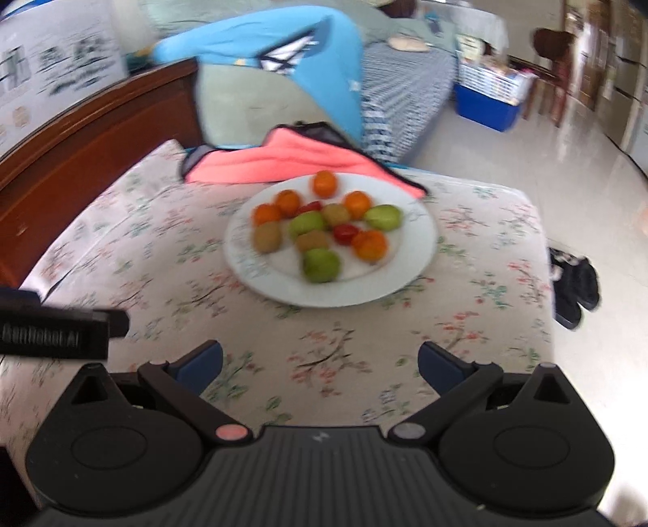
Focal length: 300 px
foreground pick, the green fruit seen at (322, 266) vs the pink towel: The green fruit
grip width for the green fruit seen at (322, 266): 3.1 centimetres
the red cherry tomato seen at (316, 205) depth value: 30.7 centimetres
